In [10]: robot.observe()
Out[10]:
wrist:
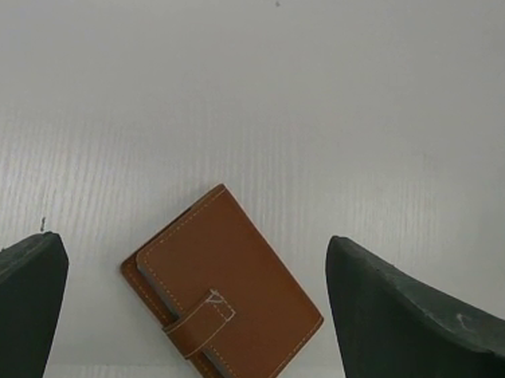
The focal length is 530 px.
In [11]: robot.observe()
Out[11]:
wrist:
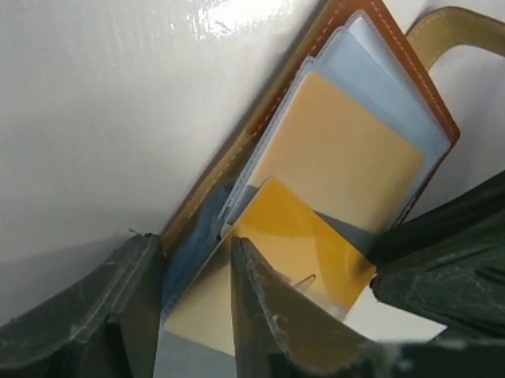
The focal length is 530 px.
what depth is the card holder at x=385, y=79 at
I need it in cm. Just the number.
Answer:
17.2
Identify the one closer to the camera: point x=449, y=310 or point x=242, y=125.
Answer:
point x=242, y=125
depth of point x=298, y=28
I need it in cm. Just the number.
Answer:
15.3
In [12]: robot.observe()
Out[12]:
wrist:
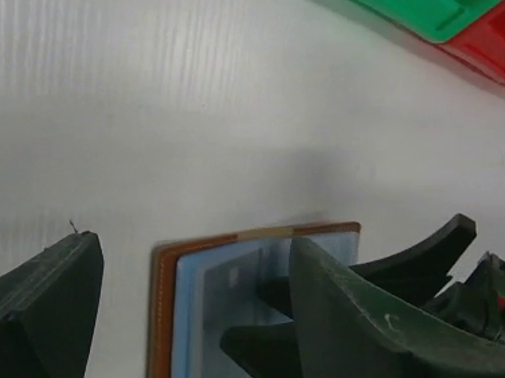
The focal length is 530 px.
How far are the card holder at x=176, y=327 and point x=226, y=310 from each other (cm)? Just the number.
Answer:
3.3
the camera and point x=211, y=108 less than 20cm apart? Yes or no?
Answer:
No.
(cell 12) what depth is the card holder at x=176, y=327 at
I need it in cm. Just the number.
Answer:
27.5
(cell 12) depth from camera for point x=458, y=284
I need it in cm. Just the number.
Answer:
22.2
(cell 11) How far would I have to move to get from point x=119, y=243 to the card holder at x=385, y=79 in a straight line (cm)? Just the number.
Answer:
9.7
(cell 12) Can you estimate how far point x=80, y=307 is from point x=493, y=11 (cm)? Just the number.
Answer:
32.7
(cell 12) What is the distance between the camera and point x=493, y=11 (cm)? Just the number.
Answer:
34.6
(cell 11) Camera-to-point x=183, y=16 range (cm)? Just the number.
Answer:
12.8
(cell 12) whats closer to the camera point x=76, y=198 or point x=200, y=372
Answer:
point x=76, y=198
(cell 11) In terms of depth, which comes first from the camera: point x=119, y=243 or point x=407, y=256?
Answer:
point x=119, y=243
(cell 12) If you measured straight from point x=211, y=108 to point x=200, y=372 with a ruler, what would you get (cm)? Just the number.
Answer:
14.6
